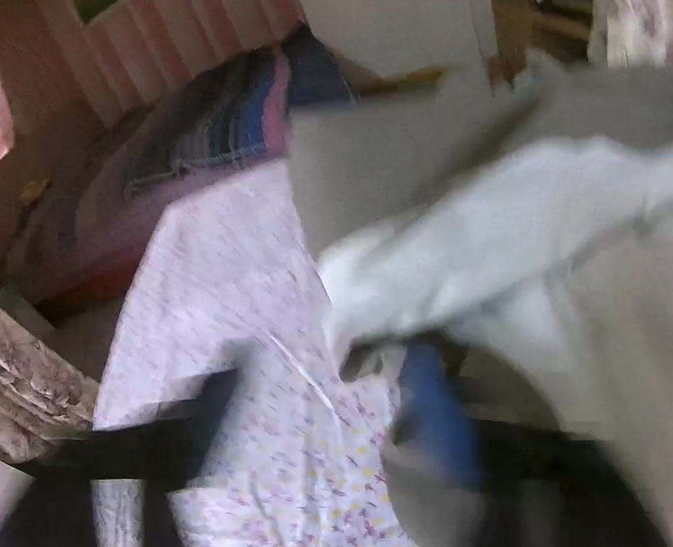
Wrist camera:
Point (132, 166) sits 127 centimeters from the camera.
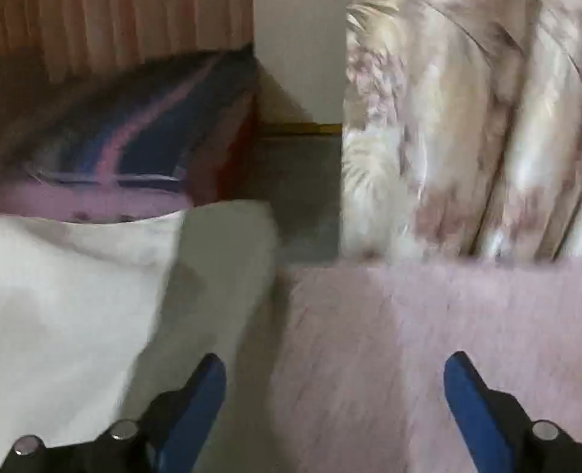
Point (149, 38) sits 260 centimeters from the camera.
